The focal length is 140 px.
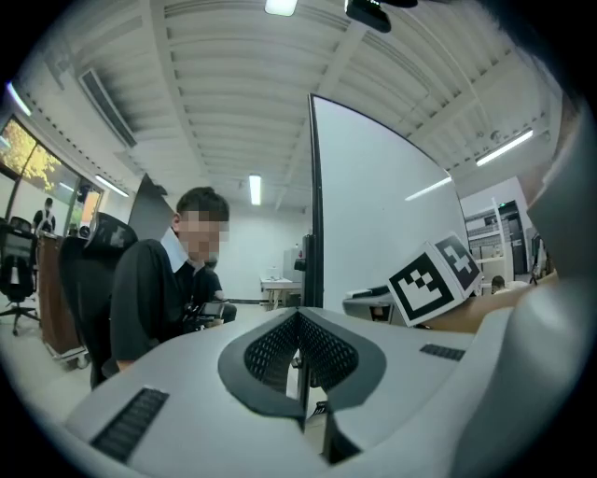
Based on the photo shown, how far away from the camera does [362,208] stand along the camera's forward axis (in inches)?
13.81

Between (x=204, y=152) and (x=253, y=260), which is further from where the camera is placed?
(x=253, y=260)

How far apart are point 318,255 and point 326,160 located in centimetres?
26.2

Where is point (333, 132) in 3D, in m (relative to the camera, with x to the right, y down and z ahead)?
(0.113, -0.350, 0.393)

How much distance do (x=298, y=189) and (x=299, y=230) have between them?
127.9cm

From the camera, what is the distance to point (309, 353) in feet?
0.274

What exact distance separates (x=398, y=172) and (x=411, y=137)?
2.786 m

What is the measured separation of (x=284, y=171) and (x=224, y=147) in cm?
143.1

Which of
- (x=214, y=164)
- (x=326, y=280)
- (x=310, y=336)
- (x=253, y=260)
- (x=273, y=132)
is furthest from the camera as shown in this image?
(x=253, y=260)

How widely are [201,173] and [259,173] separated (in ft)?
4.940

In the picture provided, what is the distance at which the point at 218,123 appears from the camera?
6.108 feet

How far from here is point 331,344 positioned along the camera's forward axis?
2.63 inches

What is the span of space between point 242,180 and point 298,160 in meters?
1.654

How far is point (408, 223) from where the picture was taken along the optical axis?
0.397 meters

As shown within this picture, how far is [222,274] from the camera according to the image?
11.542 feet

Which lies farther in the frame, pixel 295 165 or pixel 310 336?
pixel 295 165

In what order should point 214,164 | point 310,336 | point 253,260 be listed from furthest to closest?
point 253,260 > point 214,164 > point 310,336

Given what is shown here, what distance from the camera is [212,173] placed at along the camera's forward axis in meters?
3.064

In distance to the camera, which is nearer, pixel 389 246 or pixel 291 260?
pixel 389 246

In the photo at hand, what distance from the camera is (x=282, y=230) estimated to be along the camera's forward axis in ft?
13.858

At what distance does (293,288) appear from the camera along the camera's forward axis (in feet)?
9.451

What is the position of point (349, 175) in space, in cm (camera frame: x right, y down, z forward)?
(14.0, -17.4, 36.3)

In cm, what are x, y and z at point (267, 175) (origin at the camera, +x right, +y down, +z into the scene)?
(-78.0, -154.2, 322.3)
